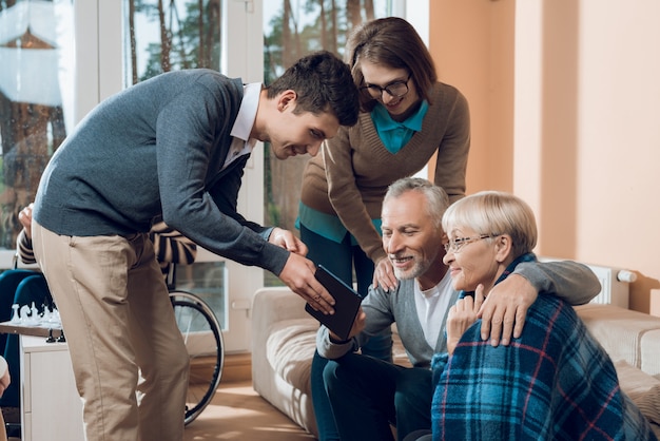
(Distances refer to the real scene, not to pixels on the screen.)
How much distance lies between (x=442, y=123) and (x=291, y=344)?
128 centimetres

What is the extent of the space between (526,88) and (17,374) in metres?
2.74

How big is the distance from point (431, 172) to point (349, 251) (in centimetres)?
190

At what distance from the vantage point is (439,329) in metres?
2.27

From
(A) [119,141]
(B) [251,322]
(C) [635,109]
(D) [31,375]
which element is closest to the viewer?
(A) [119,141]

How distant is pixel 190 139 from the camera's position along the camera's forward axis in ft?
6.17

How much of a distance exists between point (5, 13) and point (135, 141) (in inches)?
95.2

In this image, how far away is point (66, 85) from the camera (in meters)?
4.14

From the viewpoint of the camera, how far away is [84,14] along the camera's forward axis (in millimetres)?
4098

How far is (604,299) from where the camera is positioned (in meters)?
3.50

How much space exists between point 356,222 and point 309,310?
0.54m

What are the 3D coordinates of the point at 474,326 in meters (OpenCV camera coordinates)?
(0.27, 0.20, 1.55)

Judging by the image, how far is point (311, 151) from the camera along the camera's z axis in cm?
209

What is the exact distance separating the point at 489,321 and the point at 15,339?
2.24 m

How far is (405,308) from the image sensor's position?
2334 millimetres

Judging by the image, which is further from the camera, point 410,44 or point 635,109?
point 635,109

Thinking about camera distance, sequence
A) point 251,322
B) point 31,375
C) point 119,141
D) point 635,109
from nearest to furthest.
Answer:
point 119,141 → point 31,375 → point 635,109 → point 251,322

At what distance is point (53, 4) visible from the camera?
408cm

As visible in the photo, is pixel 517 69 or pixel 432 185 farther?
pixel 517 69

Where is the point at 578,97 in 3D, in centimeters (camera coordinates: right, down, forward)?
(114, -56, 386)

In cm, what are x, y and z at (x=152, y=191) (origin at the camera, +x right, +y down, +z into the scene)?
(-43, -7, 202)

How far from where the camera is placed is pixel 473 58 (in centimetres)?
465
